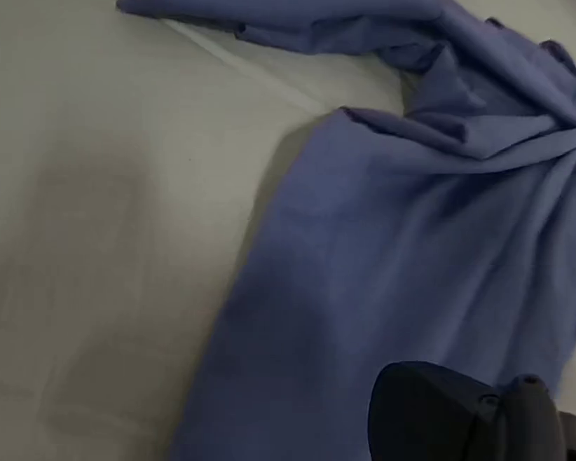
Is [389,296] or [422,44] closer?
[389,296]

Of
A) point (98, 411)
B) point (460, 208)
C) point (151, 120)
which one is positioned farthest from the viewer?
point (460, 208)

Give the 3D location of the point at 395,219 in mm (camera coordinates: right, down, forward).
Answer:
(53, -4, 195)

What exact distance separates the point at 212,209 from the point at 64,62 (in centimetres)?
10.1

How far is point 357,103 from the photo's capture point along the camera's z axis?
0.220 m

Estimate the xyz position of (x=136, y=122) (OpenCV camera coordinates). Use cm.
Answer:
(-6.5, -4.7, 15.9)

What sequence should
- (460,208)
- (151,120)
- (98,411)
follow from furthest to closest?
(460,208)
(151,120)
(98,411)

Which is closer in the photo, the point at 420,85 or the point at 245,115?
the point at 245,115

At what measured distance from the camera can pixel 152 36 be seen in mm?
180

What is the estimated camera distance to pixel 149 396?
0.126 m

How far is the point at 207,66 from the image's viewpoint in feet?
0.612

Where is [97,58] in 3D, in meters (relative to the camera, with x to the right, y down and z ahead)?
(-0.088, -0.083, 0.162)

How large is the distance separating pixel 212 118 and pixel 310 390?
0.125 m

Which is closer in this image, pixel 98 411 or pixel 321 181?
pixel 98 411

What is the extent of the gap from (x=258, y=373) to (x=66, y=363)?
6.9cm

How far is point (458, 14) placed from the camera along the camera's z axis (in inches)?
9.45

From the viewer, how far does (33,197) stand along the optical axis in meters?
0.129

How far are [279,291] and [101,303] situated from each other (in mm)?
68

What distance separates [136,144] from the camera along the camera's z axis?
0.510 feet

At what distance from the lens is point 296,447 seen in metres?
0.140

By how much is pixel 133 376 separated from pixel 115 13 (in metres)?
0.181

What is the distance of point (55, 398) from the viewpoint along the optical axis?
0.111m

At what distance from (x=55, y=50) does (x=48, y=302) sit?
123 mm
